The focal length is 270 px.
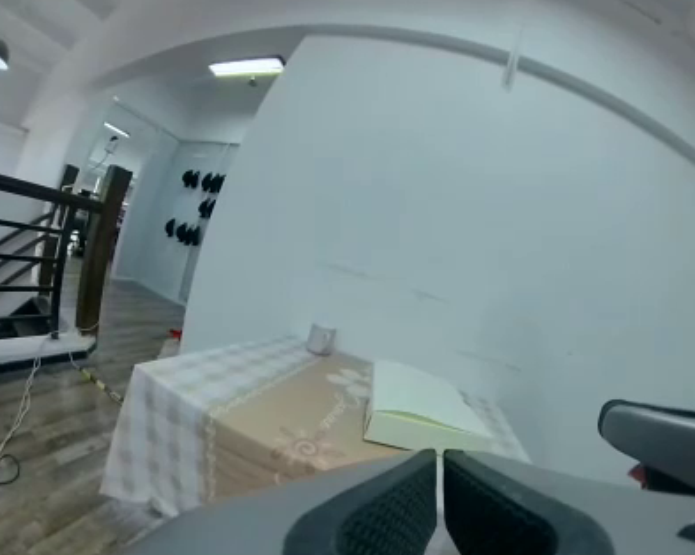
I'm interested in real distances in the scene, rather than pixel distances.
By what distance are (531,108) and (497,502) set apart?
1.274m

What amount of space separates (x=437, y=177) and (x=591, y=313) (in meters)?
0.753

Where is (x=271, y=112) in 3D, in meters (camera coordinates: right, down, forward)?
(-0.372, -0.745, 1.190)

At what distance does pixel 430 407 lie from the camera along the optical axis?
1.491 ft

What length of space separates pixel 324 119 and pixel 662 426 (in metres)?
1.293

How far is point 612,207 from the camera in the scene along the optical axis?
0.688 m

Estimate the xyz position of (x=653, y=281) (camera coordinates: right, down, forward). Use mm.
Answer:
(1137, -42, 594)

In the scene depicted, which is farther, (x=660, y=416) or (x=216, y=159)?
(x=216, y=159)

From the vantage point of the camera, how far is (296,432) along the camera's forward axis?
397 mm

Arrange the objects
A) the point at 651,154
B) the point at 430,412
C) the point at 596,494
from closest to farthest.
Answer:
the point at 596,494
the point at 430,412
the point at 651,154

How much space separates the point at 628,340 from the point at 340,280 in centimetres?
112.1

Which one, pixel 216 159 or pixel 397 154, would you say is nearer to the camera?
pixel 397 154

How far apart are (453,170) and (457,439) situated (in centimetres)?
87.6

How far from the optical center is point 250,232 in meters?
1.131

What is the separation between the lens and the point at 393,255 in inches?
36.55

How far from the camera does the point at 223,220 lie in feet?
3.891

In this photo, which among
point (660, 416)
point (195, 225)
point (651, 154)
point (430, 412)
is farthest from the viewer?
point (195, 225)

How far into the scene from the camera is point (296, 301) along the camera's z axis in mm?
1027

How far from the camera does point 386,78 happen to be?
1.037 metres

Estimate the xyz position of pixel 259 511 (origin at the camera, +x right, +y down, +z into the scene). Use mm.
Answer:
(-29, 62, 59)

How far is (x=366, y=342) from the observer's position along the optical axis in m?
0.922

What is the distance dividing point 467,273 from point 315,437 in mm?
699

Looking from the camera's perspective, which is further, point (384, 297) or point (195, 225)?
point (195, 225)
